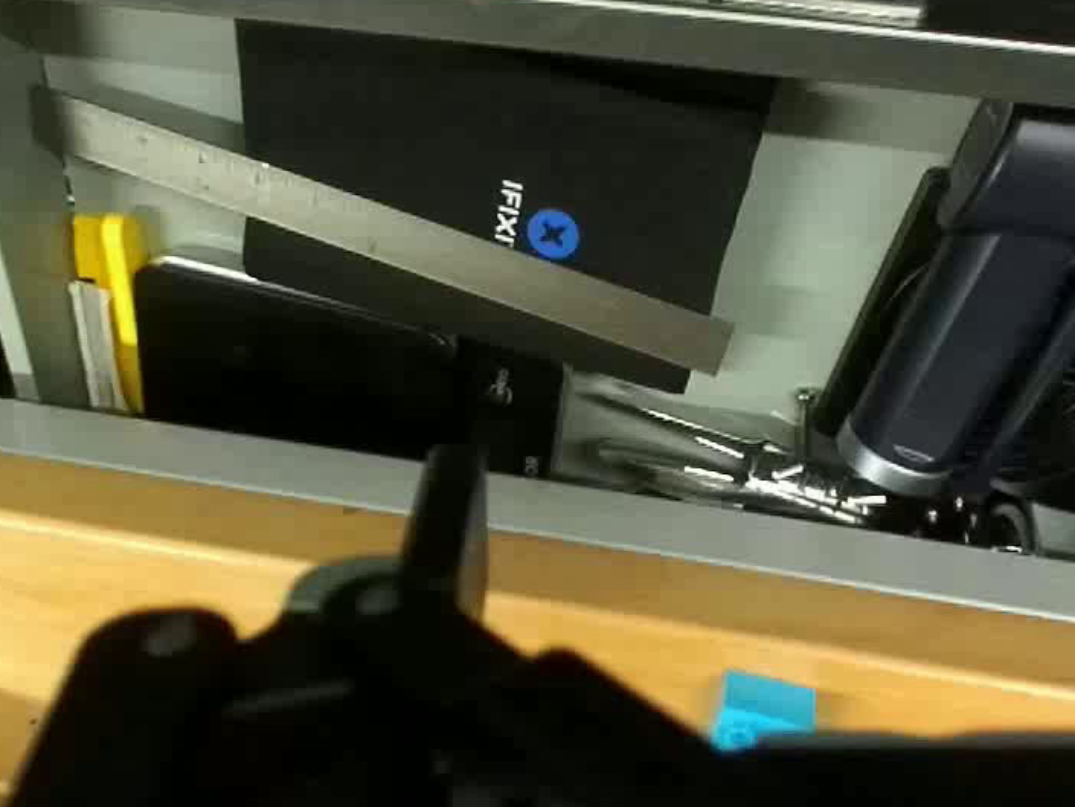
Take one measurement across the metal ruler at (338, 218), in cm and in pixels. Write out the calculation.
Real size ≈ 30.5 cm
Edges: (60, 122), (723, 351)
Size in pixels = √((723 - 60)² + (351 - 122)²) = 701 px
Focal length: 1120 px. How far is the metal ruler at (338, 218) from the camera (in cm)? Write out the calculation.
Depth = focal length · real size / size in pixels = 1120 · 30.5 / 701 = 48.7 cm
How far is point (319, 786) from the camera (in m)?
0.115
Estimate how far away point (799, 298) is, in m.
0.467
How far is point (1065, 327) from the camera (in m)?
0.408
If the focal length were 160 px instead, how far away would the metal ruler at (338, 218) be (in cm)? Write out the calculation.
Depth = focal length · real size / size in pixels = 160 · 30.5 / 701 = 7.0 cm
